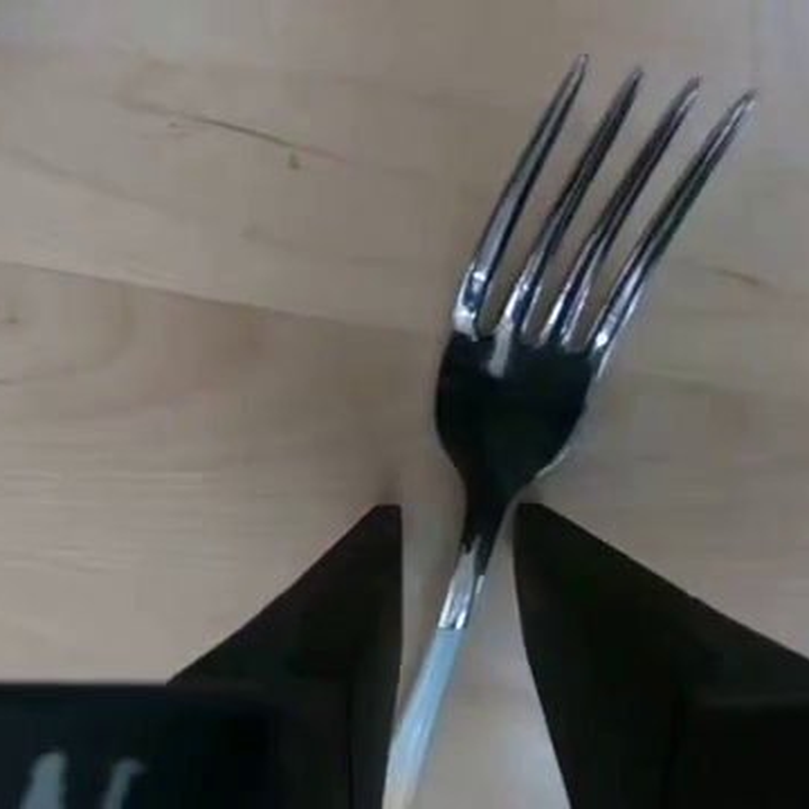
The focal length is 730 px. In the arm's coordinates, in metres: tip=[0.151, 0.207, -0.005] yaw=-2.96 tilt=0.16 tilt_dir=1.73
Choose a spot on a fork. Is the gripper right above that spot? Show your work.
Fork: pixel (520, 371)
Going straight down, the gripper lands at: (457, 532)
Gap right in the image ≈ 0.008 m
Gap up in the image ≈ 0.024 m
Image right, in the arm's axes = (cos(yaw), sin(yaw)) = (cos(-2.96), sin(-2.96)) = (-0.984, -0.181)
Image up, in the arm's axes = (-sin(yaw), cos(yaw)) = (0.181, -0.984)
Move = gap right × image right + gap up × image up = 0.008 × (-0.984, -0.181) + 0.024 × (0.181, -0.984) = (-0.004, -0.025) m
Target = tip + move = (0.151, 0.207) + (-0.004, -0.025) = (0.147, 0.182) m
Distance to move = √((-0.004)² + (-0.025)²) = 0.025 m
Lined up (within 0.02 m)? 0.025 ≥ 0.02, so no
